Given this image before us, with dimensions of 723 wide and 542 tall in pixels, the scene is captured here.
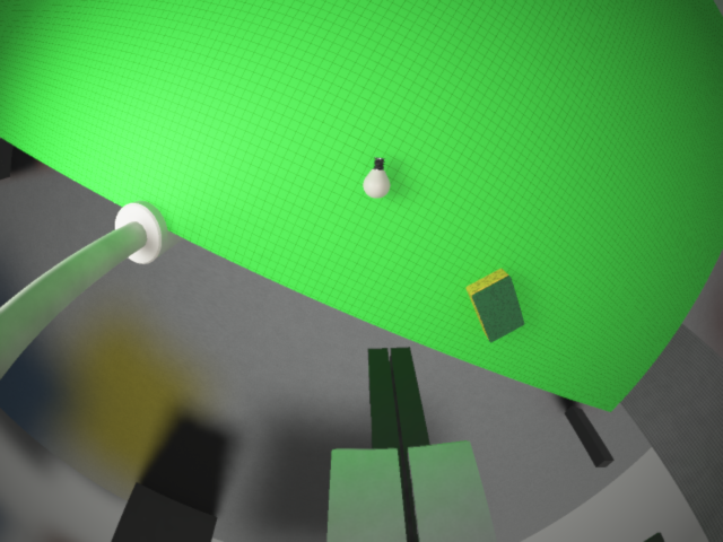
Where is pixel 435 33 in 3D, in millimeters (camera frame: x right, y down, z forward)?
(86, -278, 282)

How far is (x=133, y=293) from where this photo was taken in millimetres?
1123

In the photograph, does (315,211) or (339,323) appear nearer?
(315,211)

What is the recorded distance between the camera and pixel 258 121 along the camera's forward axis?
322mm

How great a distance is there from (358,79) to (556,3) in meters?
0.310

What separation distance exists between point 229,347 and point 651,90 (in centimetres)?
154.7

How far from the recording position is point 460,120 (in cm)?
32.7

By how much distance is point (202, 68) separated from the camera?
0.288 m

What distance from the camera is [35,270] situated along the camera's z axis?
3.464 ft

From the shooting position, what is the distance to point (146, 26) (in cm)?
25.0

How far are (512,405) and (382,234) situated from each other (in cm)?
155.7

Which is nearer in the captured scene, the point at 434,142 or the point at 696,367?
the point at 434,142

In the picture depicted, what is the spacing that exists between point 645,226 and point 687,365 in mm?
1342

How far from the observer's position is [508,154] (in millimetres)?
343

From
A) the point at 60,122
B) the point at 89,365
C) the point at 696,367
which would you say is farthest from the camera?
the point at 89,365

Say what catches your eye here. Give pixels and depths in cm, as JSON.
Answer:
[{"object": "bulb", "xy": [376, 180], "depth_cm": 32.8}, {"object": "sponge", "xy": [496, 305], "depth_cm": 39.6}]

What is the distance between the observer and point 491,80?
305mm

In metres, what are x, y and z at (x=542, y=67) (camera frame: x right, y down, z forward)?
(0.234, -0.263, 0.292)
